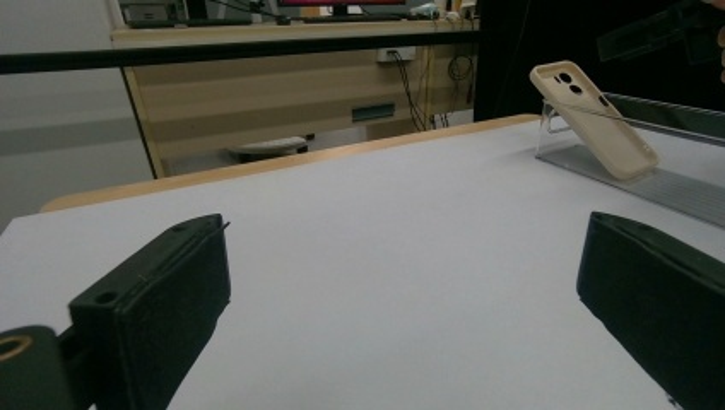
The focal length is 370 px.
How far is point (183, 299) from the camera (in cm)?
7.1
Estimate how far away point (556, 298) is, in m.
0.244
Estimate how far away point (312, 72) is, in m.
1.443
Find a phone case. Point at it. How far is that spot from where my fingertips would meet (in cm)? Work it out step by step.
Where the fingertips would meet: at (394, 229), depth ≈ 11.4 cm
Phone case: at (624, 154), depth ≈ 40.8 cm
Ahead = object depth - fingertip depth = 40.8 - 11.4 = 29.4 cm
Right of the fingertips ≈ 28.1 cm
Down from the fingertips ≈ -6.4 cm
Distance = sqrt(ahead^2 + right^2 + down^2) = sqrt(29.4^2 + 28.1^2 + (-6.4)^2) = 41.2 cm
